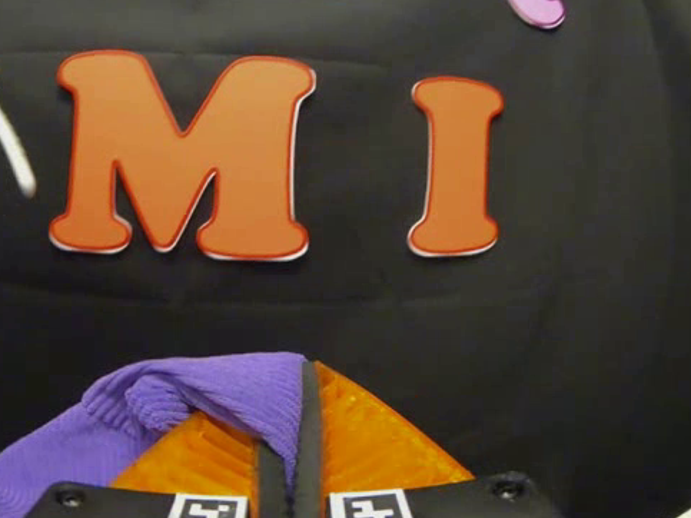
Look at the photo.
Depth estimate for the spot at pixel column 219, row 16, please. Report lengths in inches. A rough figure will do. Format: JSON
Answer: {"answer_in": 22}
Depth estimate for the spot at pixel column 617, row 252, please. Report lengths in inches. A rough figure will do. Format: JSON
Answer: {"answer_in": 33}
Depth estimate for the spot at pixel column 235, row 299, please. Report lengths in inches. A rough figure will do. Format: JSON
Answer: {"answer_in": 25}
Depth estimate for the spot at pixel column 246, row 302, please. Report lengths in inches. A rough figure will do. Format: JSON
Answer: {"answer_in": 25}
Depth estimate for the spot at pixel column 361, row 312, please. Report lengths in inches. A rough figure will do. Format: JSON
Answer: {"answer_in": 27}
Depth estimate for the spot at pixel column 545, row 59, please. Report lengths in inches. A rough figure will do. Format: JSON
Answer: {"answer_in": 30}
